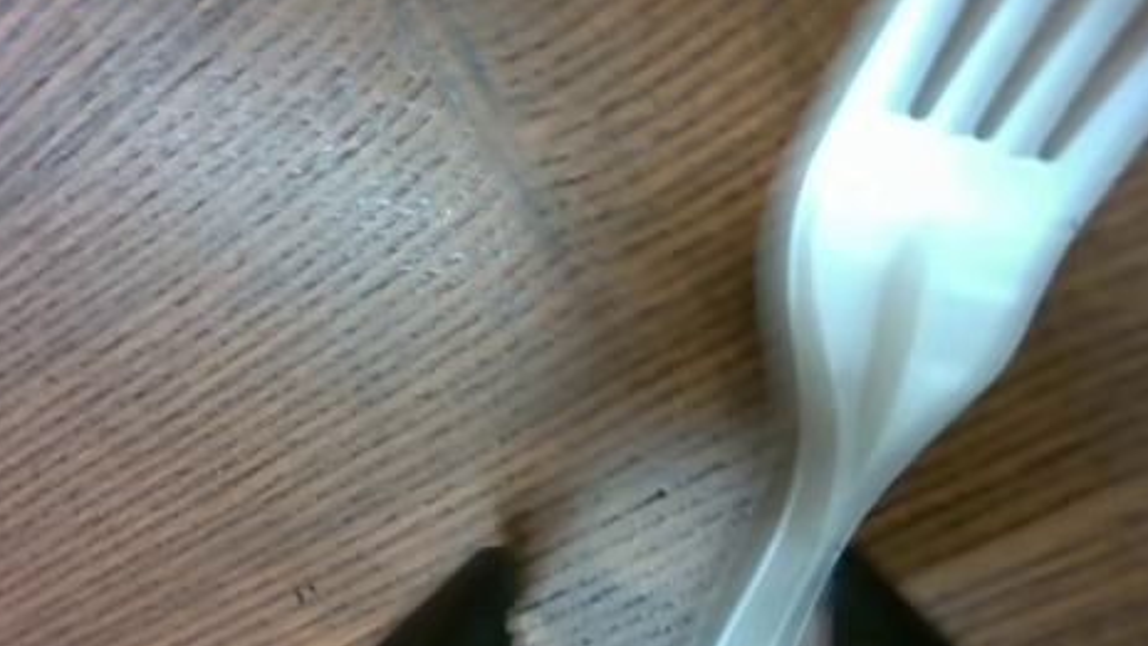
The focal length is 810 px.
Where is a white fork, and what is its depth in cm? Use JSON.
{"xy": [929, 209], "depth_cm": 7.9}
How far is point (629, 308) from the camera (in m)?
0.09
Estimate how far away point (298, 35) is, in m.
0.08
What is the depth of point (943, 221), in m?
0.08
